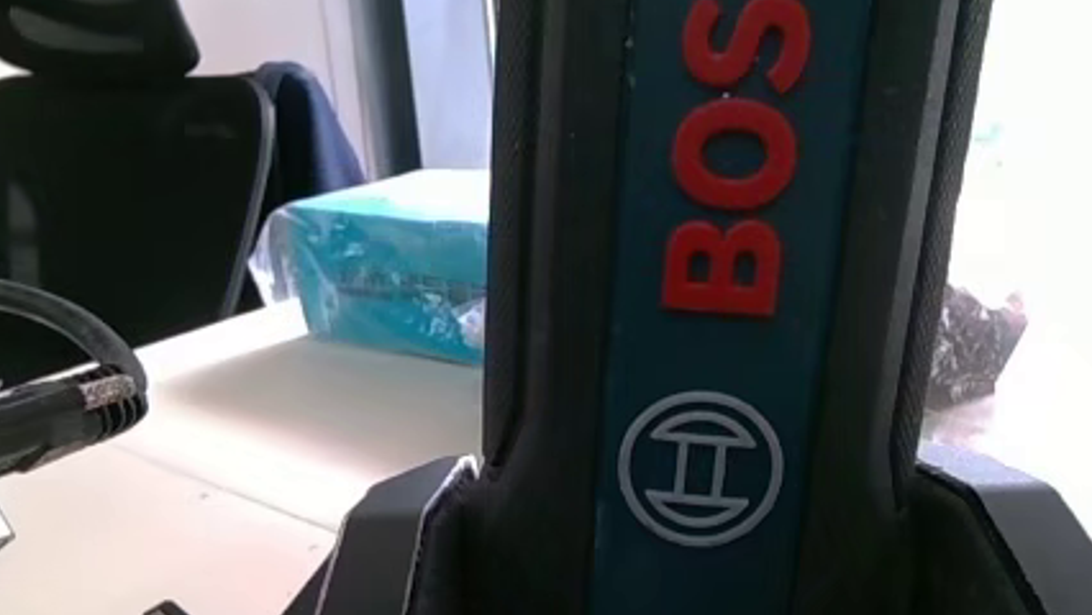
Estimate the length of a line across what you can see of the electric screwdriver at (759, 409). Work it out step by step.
Physical size ~ 3.3 cm
Endpoints: (484, 394), (919, 419)
Size in the image = sqrt((919 - 484)**2 + (419 - 394)**2) = 436 px
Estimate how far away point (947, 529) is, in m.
0.076
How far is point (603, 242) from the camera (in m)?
0.068
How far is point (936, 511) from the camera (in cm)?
7.7
